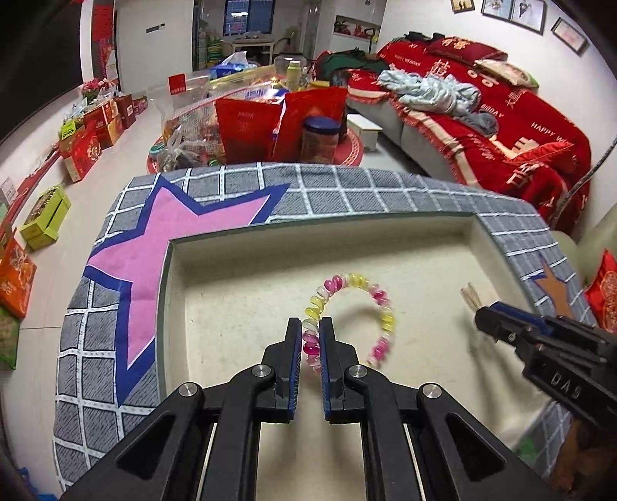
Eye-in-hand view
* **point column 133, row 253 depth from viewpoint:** 16.9 cm
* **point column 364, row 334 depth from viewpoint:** 15.2 cm
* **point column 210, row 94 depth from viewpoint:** 63.5 cm
